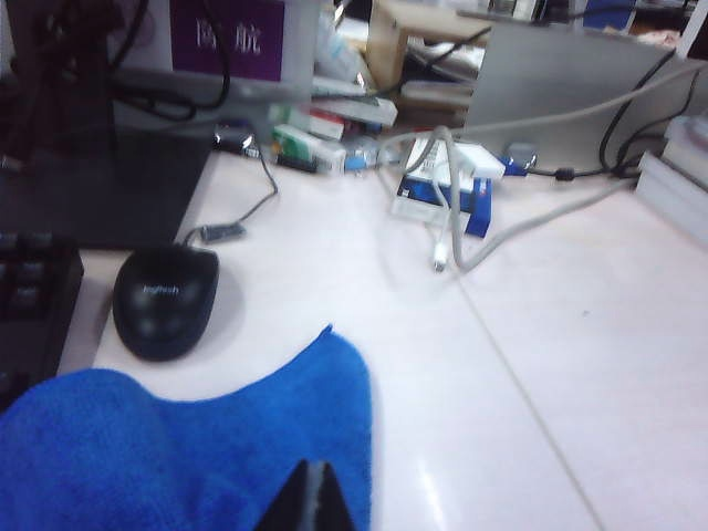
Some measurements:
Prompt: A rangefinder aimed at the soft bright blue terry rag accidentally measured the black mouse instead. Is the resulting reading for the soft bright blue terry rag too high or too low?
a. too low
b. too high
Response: b.

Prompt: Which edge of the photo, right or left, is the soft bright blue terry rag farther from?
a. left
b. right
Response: b.

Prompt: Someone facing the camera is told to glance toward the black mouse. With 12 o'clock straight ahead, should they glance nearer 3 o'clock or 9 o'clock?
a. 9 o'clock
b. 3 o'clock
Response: b.

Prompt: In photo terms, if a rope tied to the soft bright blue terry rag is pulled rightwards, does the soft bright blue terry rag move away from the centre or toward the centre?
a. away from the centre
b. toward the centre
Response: b.

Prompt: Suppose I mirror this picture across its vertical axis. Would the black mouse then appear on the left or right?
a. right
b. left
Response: a.

